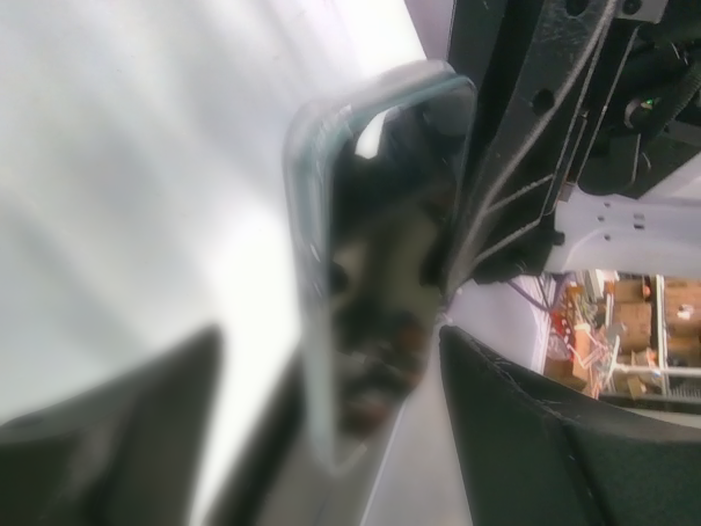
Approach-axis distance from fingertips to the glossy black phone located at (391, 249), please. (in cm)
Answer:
2.0 centimetres.
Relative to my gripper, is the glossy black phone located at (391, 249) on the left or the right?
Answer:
Right.
